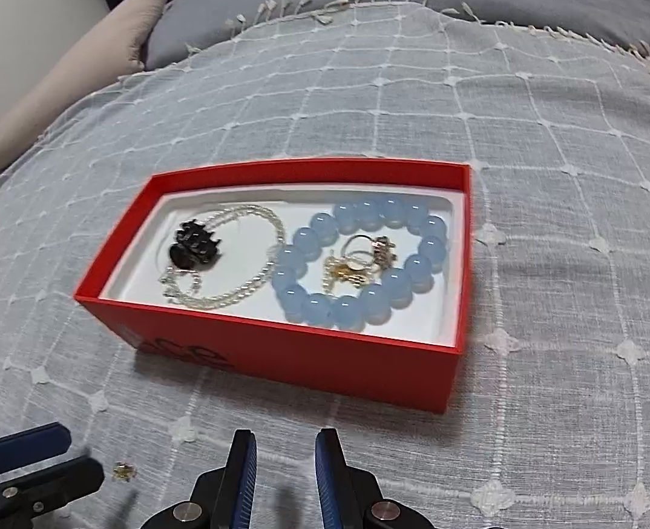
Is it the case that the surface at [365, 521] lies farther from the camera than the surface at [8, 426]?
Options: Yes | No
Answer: No
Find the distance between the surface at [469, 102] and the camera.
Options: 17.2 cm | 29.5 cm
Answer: 29.5 cm
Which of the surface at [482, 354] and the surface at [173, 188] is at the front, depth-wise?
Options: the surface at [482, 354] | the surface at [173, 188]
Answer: the surface at [482, 354]
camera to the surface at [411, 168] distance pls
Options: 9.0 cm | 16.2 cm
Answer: 16.2 cm
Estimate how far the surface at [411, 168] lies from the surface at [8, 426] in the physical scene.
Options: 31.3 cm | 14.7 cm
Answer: 31.3 cm
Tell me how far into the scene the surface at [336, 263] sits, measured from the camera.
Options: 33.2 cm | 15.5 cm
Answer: 15.5 cm
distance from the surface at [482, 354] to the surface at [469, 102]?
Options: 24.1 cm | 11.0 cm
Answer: 24.1 cm
